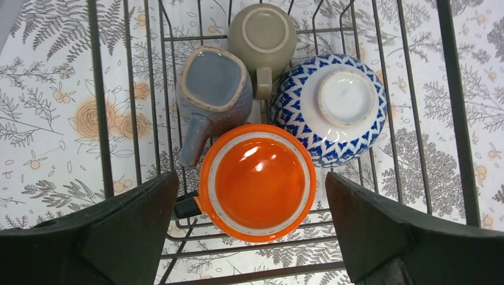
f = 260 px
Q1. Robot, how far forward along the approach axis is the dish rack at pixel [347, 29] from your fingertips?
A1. The dish rack at pixel [347, 29]: 21.7cm.

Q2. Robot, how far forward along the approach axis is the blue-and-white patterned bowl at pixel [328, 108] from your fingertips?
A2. The blue-and-white patterned bowl at pixel [328, 108]: 7.6cm.

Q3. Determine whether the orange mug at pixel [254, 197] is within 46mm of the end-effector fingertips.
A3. yes

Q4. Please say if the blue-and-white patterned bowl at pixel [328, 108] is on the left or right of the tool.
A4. right

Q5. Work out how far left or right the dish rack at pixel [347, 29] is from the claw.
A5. For the dish rack at pixel [347, 29]: 11.3cm right.

